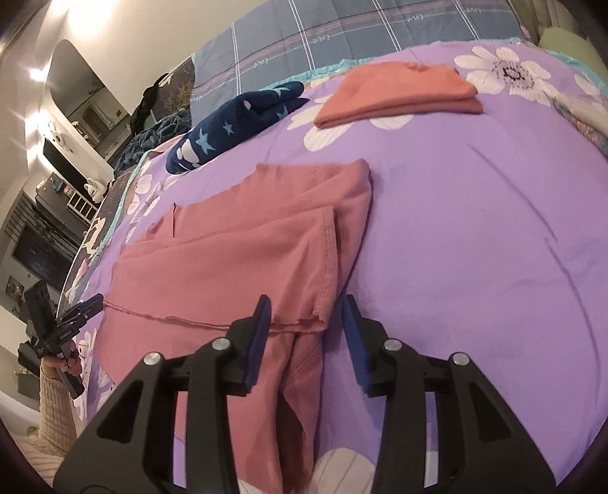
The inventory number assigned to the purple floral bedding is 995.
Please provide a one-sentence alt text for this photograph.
A black gripper is positioned over a bed with purple floral bedding, on which several pieces of clothing are laid.
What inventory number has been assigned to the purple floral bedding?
Inventory number 995.
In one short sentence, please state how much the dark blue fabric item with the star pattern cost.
The price of the item cannot be determined from the photograph.
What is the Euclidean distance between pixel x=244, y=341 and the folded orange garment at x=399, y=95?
253 millimetres
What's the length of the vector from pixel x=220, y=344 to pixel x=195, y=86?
1187 millimetres
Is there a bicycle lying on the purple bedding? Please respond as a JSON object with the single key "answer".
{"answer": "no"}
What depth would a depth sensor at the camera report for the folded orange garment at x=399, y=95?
194 millimetres
